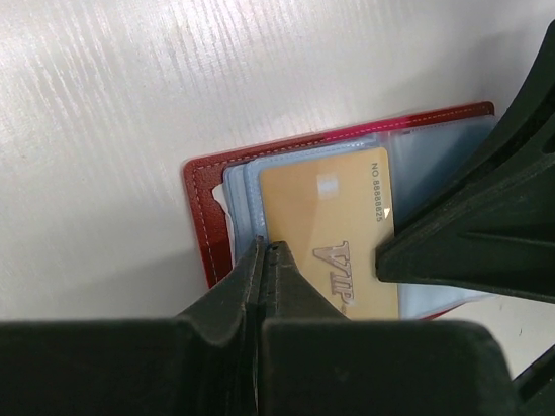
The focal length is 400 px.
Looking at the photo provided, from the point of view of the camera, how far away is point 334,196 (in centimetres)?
15.6

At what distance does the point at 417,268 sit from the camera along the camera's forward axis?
0.531 feet

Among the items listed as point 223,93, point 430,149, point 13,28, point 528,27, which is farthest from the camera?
point 528,27

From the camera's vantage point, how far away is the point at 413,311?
18.4 cm

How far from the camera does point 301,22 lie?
0.149 m

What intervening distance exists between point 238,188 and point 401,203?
7.7cm

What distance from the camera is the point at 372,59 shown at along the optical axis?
0.545 feet

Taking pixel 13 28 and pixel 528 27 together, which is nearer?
pixel 13 28

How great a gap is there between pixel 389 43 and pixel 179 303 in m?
0.139

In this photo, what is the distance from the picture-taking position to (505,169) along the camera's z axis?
14.2cm

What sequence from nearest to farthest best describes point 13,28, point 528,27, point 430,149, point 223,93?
1. point 13,28
2. point 223,93
3. point 430,149
4. point 528,27

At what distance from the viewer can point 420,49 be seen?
6.91 inches

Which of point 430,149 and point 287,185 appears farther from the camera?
point 430,149

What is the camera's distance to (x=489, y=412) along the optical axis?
2.8cm

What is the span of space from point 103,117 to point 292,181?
0.068m

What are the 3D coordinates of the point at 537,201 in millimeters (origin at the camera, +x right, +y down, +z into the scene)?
(98, -2, 144)

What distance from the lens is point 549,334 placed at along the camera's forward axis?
28.3cm

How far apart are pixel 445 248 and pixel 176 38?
0.418 ft

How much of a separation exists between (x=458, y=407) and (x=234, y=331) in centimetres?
4.4

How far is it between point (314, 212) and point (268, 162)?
0.027m

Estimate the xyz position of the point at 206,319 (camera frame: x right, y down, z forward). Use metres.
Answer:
(-0.013, 0.021, 0.076)

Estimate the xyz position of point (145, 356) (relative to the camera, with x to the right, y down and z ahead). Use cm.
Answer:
(-1.1, 1.2, 3.2)

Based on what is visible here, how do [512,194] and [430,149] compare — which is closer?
[512,194]
